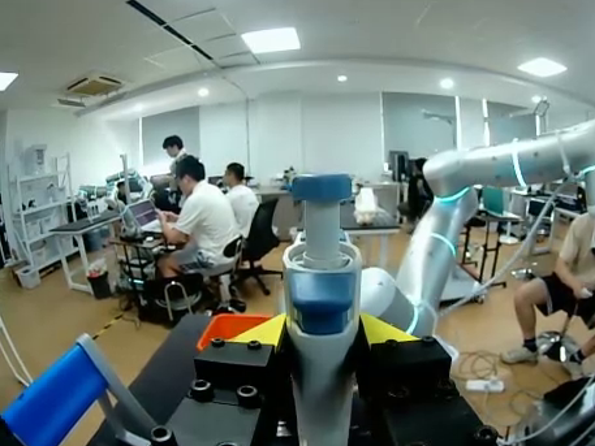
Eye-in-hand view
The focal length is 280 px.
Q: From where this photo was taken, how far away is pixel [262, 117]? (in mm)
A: 4997
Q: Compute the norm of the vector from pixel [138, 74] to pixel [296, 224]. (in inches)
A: 128.9
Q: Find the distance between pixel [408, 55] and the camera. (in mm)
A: 3041
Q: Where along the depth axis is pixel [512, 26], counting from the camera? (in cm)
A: 157.7
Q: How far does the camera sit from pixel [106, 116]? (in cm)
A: 435.3
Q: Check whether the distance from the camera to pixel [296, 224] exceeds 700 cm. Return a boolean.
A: False
